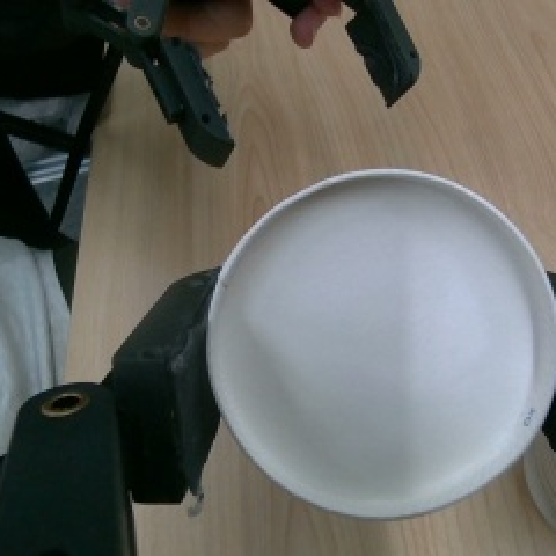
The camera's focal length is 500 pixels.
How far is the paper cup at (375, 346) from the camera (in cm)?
8.0
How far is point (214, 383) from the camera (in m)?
0.080
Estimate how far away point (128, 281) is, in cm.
31.9
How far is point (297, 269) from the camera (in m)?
0.084
